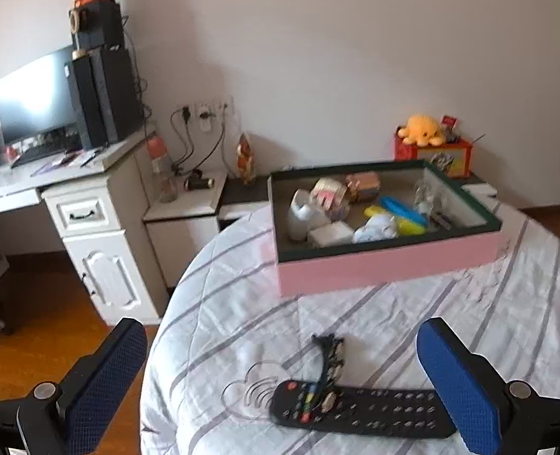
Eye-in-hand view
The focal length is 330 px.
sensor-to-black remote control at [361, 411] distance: 211 mm
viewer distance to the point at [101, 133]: 1039 mm
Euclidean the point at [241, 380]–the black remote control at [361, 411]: 105 mm
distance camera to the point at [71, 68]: 894 mm
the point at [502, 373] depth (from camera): 219 mm
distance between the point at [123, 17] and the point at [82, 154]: 642 mm
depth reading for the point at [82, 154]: 1013 mm
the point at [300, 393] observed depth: 233 mm
